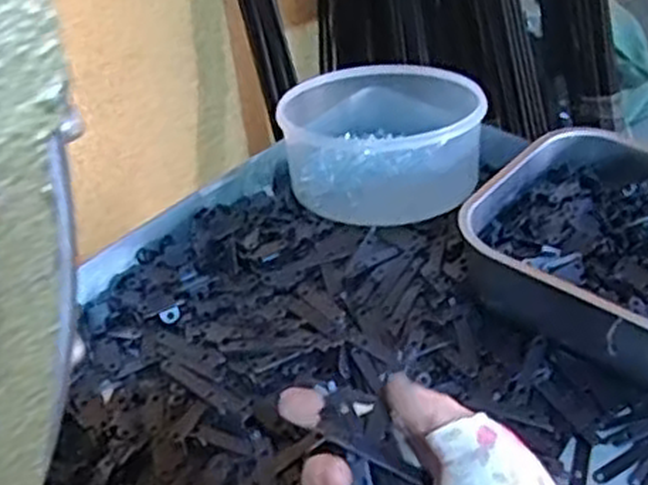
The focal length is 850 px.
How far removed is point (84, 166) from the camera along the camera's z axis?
1.399m

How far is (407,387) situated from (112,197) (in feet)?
3.929

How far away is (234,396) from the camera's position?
477 millimetres

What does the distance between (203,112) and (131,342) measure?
1173 mm

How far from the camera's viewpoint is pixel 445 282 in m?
0.542

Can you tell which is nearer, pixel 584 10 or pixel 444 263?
pixel 444 263

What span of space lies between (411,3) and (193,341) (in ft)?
3.926

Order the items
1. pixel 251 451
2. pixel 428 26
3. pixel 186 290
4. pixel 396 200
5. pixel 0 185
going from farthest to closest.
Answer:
pixel 428 26, pixel 396 200, pixel 186 290, pixel 251 451, pixel 0 185

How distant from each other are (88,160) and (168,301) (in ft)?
3.027

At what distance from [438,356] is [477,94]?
21.8cm

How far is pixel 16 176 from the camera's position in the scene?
0.117 metres

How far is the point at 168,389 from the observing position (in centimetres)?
49.3

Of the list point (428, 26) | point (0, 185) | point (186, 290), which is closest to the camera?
point (0, 185)

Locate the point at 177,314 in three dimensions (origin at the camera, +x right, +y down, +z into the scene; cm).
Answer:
(-9.0, 4.4, 53.0)

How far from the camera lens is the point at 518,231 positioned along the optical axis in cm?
55.0

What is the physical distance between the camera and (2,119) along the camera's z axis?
112mm

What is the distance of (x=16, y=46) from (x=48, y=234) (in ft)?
0.093

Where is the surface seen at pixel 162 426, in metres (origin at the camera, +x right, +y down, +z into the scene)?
(-0.088, 0.100, 0.472)

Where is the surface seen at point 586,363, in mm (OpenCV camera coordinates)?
(155, 72, 499)

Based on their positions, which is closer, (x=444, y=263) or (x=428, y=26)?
(x=444, y=263)

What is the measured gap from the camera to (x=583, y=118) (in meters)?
1.819

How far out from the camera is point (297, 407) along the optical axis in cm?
38.8

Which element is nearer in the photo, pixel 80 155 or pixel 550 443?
pixel 550 443
